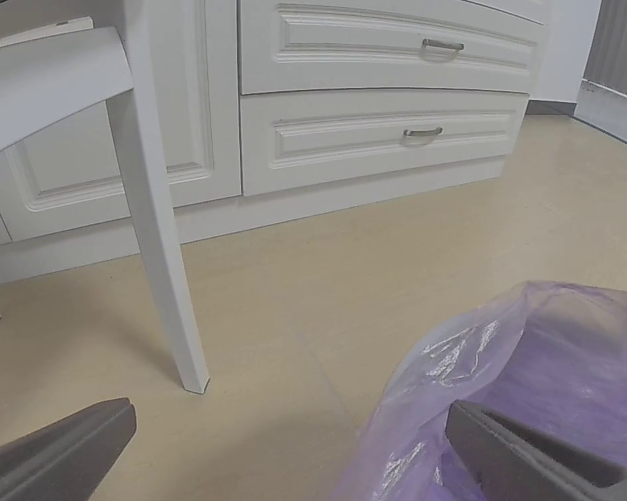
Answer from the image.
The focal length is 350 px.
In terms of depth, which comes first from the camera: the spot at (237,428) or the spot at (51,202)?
the spot at (237,428)
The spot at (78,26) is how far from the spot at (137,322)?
around 40.8 cm
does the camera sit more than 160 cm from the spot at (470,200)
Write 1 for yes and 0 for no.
0
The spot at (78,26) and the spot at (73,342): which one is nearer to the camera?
the spot at (78,26)
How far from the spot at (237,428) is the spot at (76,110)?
around 35.2 cm
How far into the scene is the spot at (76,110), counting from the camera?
around 13.8 cm
